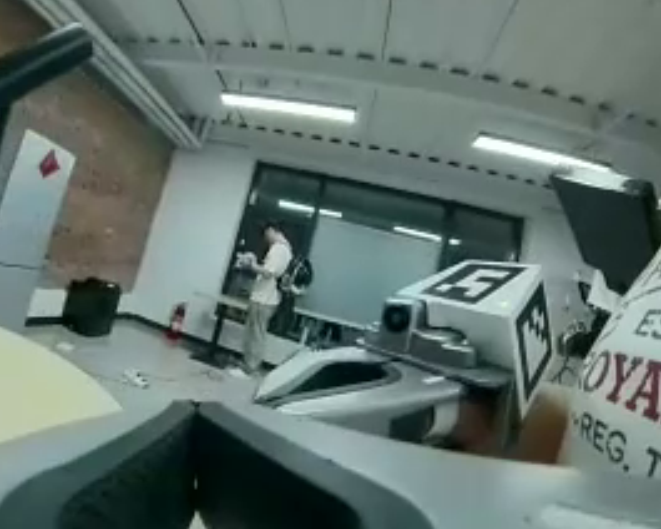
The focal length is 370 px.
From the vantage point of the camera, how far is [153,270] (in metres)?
4.466

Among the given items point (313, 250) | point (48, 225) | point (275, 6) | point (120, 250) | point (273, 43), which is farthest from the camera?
point (313, 250)

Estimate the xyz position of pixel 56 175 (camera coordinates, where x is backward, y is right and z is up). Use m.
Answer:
(-1.887, -1.690, 0.554)

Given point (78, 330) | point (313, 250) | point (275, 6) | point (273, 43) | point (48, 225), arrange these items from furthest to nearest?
point (313, 250) > point (78, 330) > point (273, 43) > point (275, 6) > point (48, 225)

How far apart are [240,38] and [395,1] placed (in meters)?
1.276

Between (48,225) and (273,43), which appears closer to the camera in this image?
(48,225)

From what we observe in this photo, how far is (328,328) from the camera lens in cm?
469.3

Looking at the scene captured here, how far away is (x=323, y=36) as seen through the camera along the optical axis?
2.548m

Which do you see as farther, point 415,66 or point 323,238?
point 323,238

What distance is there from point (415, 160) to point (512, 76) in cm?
205.9

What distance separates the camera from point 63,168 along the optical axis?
193.5cm

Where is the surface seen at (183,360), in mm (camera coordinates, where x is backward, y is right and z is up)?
(-3524, -1403, -995)

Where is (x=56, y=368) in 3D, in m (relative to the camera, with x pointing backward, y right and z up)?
(-0.652, -0.565, -0.245)

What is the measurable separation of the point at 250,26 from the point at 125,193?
7.675 feet

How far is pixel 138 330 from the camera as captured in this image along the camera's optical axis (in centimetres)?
398.8

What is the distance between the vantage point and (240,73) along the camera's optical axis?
10.565ft

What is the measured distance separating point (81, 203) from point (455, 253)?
426.4 centimetres

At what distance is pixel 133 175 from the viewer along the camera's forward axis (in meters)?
3.743

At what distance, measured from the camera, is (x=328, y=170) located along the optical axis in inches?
186.97

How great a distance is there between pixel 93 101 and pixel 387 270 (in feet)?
12.388

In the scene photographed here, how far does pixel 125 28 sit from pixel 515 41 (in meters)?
3.054

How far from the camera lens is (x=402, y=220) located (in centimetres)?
482.1

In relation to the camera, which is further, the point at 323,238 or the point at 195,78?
the point at 323,238
